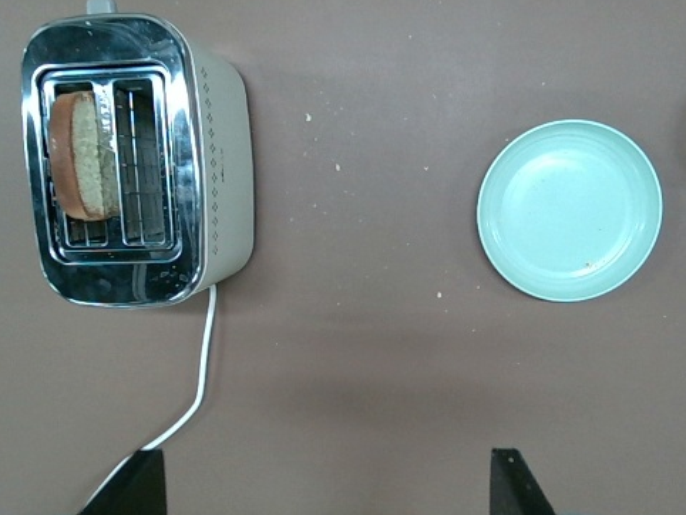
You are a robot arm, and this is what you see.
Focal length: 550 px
distance from the surface at (447, 437) to the surface at (416, 147)? [cm]
34.6 centimeters
checking depth order, the surface at (598, 288) or the surface at (147, 133) nearer the camera?
The surface at (147, 133)
Find the distance between the surface at (604, 450) and the camera. [cm]
64.0 centimeters
